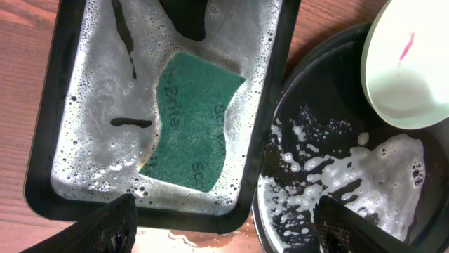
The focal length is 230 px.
Can you tell me the distance from the gripper's fingers to the green sponge at pixel <193, 120>? (in inches)
4.7 inches
distance gripper fingertips→the rectangular black tray at pixel <48, 140>? (in inches)
7.1 inches
